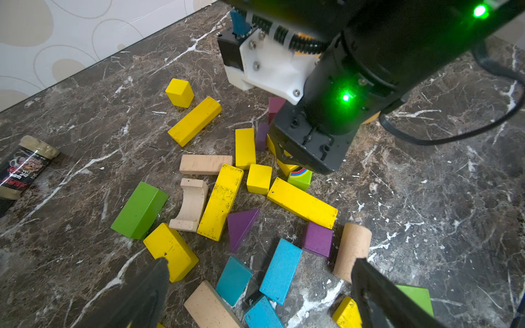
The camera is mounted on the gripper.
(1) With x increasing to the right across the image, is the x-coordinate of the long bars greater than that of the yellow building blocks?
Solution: Yes.
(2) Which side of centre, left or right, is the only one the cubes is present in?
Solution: Left.
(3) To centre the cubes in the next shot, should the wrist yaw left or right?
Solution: Left.
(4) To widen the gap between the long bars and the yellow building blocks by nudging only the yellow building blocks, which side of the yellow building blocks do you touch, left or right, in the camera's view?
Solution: Right.
